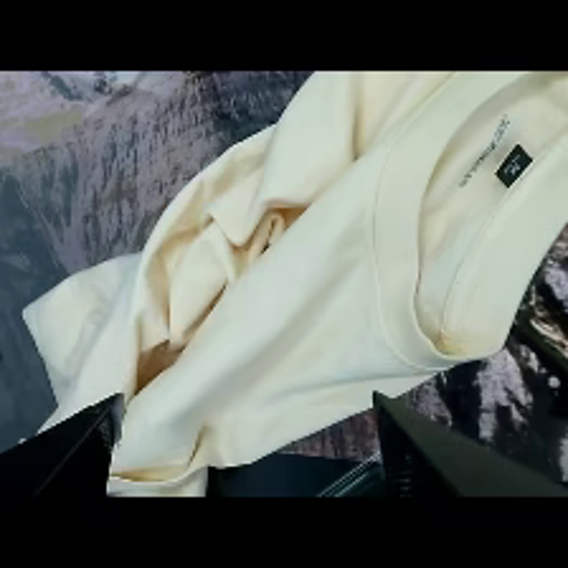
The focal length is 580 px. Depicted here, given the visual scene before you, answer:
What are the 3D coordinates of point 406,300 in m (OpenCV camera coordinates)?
(0.079, -0.008, 0.289)

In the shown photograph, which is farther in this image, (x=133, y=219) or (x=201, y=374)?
(x=133, y=219)

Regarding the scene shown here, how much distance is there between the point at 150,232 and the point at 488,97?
0.850 ft

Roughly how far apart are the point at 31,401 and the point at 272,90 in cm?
36.3

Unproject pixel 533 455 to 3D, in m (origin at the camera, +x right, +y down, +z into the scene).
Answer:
(0.152, 0.073, 0.309)

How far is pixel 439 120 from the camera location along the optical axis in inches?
11.20

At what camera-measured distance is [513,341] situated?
31.0cm

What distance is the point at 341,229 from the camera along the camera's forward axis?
29.1cm

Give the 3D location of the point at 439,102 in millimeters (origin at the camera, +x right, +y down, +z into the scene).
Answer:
(95, -105, 287)

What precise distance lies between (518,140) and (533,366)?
115 mm

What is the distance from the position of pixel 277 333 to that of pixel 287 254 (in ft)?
0.138

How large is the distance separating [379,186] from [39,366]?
383 millimetres

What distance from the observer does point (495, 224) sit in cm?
27.7

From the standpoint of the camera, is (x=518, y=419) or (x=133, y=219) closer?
(x=518, y=419)

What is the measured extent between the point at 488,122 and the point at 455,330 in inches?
4.12

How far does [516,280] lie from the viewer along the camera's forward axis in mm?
281

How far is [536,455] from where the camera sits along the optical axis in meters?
0.308

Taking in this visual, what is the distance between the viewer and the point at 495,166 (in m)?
0.291

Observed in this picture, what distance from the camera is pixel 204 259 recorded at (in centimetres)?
35.1

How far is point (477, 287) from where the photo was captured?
0.927 feet
